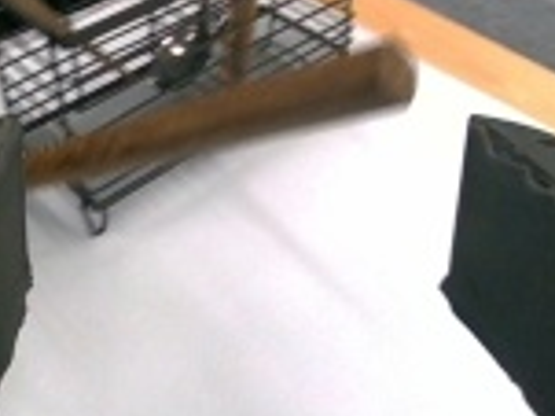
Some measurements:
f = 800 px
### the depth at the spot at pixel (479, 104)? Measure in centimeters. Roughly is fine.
52

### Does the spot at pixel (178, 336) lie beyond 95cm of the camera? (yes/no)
No

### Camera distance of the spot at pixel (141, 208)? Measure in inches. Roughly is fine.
17

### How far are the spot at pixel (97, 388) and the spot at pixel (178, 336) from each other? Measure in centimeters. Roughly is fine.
4

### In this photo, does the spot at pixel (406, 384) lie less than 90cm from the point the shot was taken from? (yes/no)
Yes

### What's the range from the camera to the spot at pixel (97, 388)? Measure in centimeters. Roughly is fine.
36

